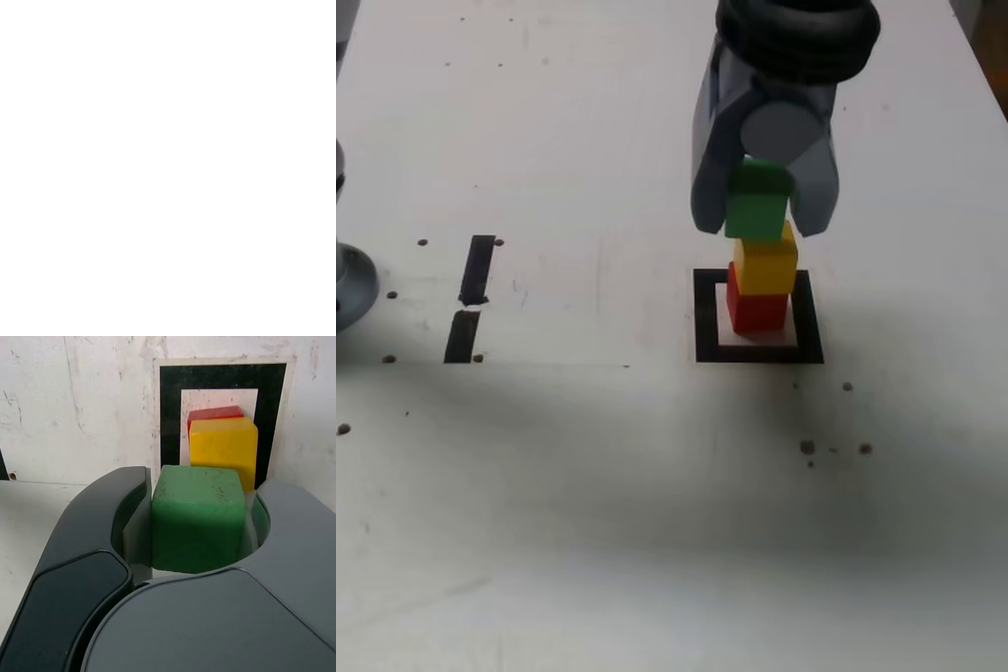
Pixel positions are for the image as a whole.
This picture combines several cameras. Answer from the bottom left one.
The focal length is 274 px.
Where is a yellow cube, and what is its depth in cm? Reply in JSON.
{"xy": [224, 448], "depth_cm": 16.1}
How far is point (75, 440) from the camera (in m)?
0.265
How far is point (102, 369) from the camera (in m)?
0.230
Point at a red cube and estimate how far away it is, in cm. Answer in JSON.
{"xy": [214, 413], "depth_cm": 20.7}
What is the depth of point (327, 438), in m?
0.220
